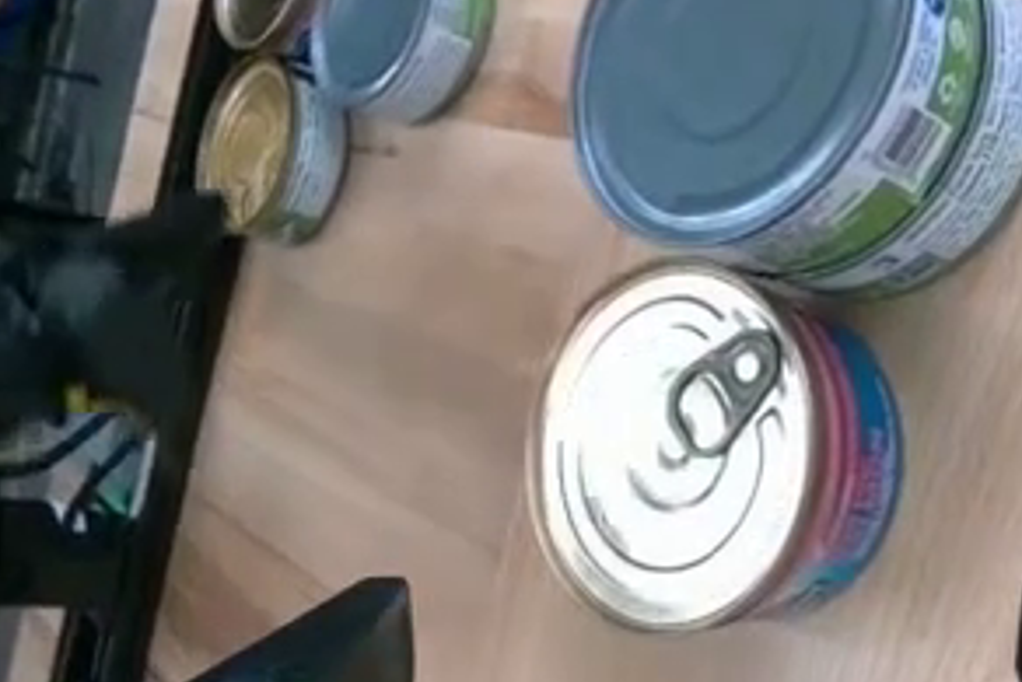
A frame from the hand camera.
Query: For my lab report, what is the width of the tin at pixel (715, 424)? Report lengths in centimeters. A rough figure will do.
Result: about 9 centimeters
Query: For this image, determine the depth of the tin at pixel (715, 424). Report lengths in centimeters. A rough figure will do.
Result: about 25 centimeters
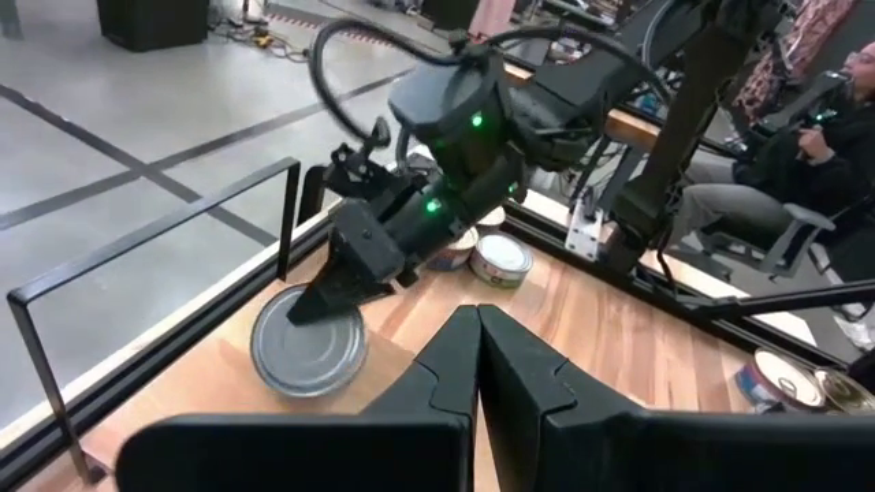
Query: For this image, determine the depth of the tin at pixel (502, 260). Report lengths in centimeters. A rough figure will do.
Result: about 59 centimeters
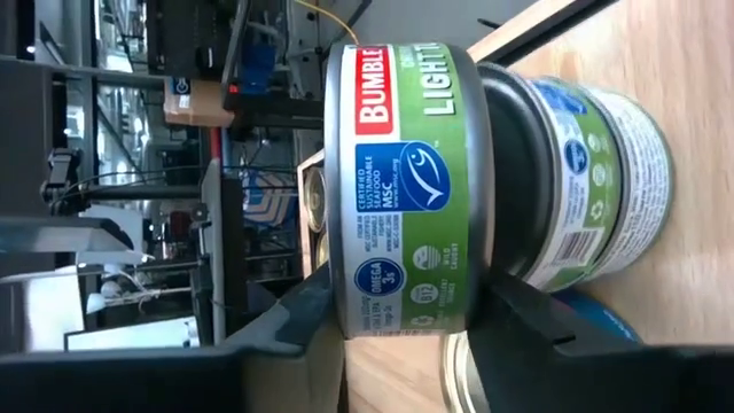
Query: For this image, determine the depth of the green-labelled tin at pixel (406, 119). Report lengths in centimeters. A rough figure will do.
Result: about 8 centimeters
